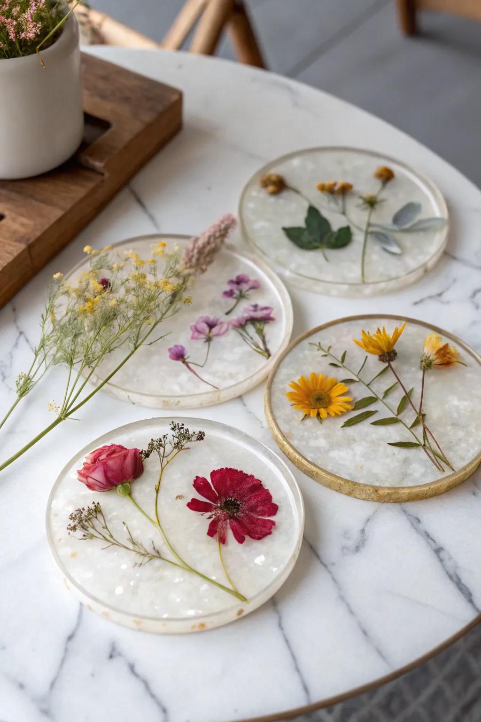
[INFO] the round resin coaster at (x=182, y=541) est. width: 10 cm
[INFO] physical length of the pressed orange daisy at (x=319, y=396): 3 cm
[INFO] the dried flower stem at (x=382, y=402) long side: 8 cm
